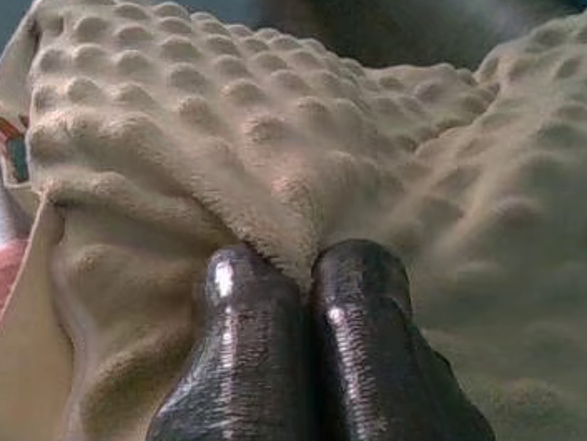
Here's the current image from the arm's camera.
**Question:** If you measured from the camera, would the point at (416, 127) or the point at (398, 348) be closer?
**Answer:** the point at (398, 348)

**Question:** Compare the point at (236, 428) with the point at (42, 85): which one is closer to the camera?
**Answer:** the point at (236, 428)

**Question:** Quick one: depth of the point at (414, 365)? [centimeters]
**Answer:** roughly 6.9 cm

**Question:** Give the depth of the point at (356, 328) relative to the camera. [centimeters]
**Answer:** roughly 7.4 cm

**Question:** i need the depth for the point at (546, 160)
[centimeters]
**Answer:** roughly 13.0 cm

